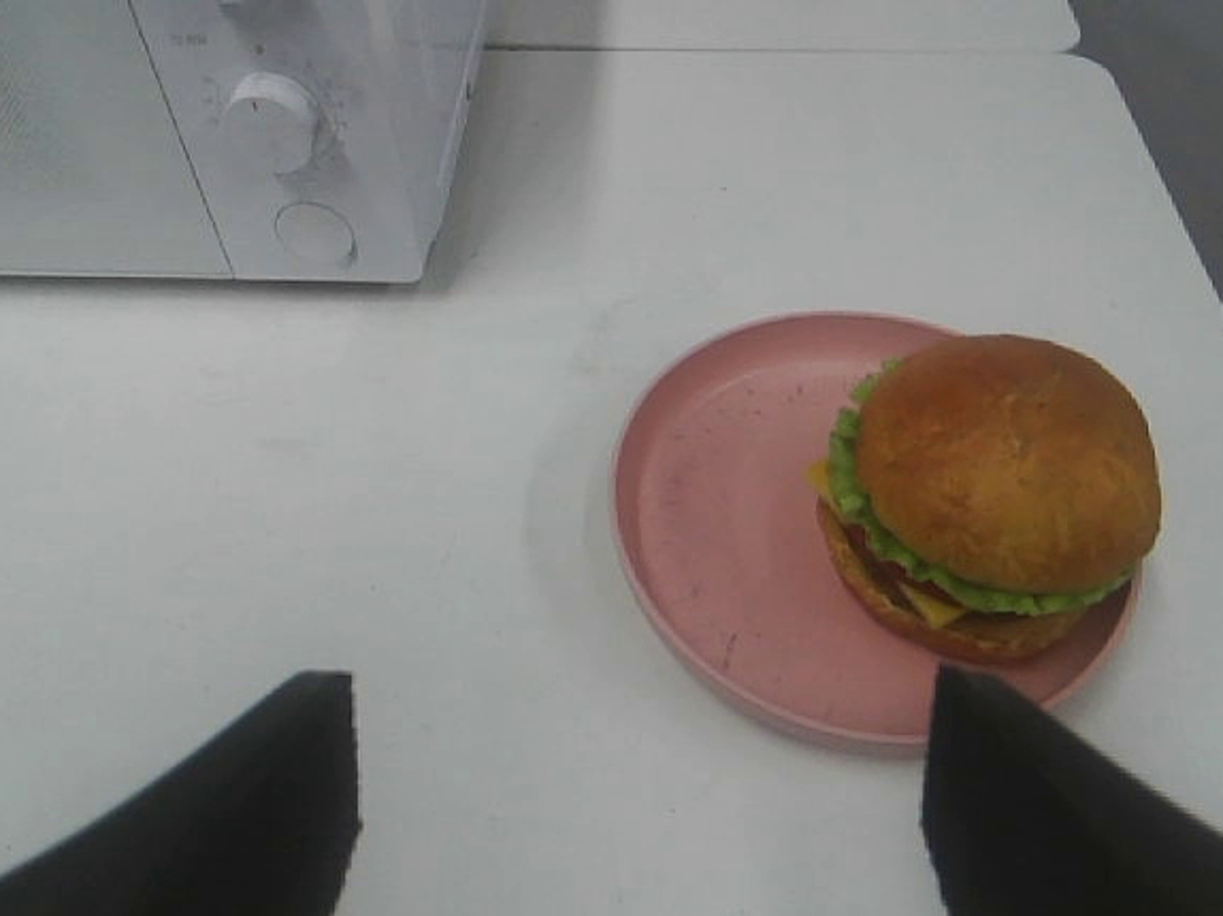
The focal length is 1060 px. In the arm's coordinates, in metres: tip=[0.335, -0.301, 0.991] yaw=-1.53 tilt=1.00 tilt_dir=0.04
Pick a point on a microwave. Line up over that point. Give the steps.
Microwave: pixel (373, 94)
Going straight down, the gripper lands: below the image
Gap right in the image ≈ -0.104 m
Gap up in the image ≈ 0.346 m
Image right, in the arm's axes = (cos(yaw), sin(yaw)) = (cos(-1.53), sin(-1.53)) = (0.041, -0.999)
Image up, in the arm's axes = (-sin(yaw), cos(yaw)) = (0.999, 0.041)
Move = gap right × image right + gap up × image up = -0.104 × (0.041, -0.999) + 0.346 × (0.999, 0.041) = (0.341, 0.118) m
Goal = tip + move = (0.335, -0.301) + (0.341, 0.118) = (0.676, -0.183) m
Length of the move = √(0.341² + 0.118²) = 0.361 m
Lined up already (within 0.02 m)? 0.361 ≥ 0.02, so no
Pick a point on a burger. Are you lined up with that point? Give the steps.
Burger: pixel (991, 495)
Going straight down, the gripper lands: below the image
Gap right in the image ≈ 0.118 m
Gap up in the image ≈ 0.151 m
Image right, in the arm's axes = (cos(yaw), sin(yaw)) = (cos(-1.53), sin(-1.53)) = (0.041, -0.999)
Image up, in the arm's axes = (-sin(yaw), cos(yaw)) = (0.999, 0.041)
Move = gap right × image right + gap up × image up = 0.118 × (0.041, -0.999) + 0.151 × (0.999, 0.041) = (0.156, -0.112) m
Goal = tip + move = (0.335, -0.301) + (0.156, -0.112) = (0.491, -0.413) m
Length of the move = √(0.156² + (-0.112)²) = 0.192 m
Lined up (within 0.02 m)? 0.192 ≥ 0.02, so no
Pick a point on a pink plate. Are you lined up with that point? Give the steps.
Pink plate: pixel (708, 522)
Going straight down, the gripper lands: below the image
Gap right in the image ≈ 0.034 m
Gap up in the image ≈ 0.201 m
Image right, in the arm's axes = (cos(yaw), sin(yaw)) = (cos(-1.53), sin(-1.53)) = (0.041, -0.999)
Image up, in the arm's axes = (-sin(yaw), cos(yaw)) = (0.999, 0.041)
Move = gap right × image right + gap up × image up = 0.034 × (0.041, -0.999) + 0.201 × (0.999, 0.041) = (0.202, -0.026) m
Goal = tip + move = (0.335, -0.301) + (0.202, -0.026) = (0.537, -0.327) m
Length of the move = √(0.202² + (-0.026)²) = 0.204 m
Lined up (within 0.02 m)? 0.204 ≥ 0.02, so no
